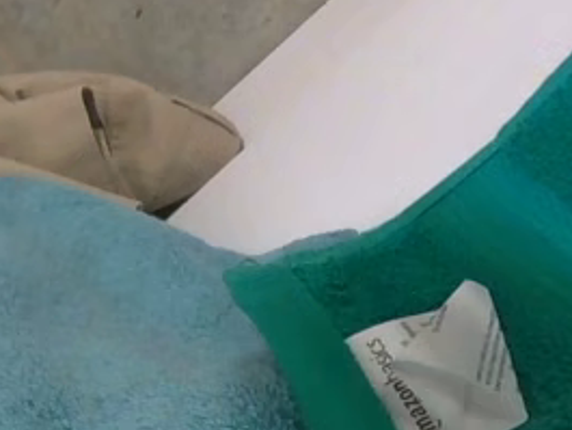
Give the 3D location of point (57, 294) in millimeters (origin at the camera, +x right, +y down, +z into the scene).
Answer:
(-87, 30, 322)

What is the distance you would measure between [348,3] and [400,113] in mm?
264

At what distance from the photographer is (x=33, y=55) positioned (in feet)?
2.22

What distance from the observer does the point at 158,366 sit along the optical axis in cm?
24.4

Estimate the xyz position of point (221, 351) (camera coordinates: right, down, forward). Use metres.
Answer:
(-0.024, 0.049, 0.312)

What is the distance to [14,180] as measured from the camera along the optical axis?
0.43m

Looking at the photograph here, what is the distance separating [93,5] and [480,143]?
43.0 cm

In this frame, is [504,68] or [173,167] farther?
[173,167]

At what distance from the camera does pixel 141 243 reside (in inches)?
14.79

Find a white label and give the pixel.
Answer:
[441,370]

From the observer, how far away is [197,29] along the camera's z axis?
27.63 inches

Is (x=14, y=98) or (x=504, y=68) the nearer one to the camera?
(x=504, y=68)

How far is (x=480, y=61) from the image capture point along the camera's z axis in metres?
0.41

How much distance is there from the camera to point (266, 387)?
0.22m

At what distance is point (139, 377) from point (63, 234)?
17.0cm

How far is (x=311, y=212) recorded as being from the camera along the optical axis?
40.8 cm

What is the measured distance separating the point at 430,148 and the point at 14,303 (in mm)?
188
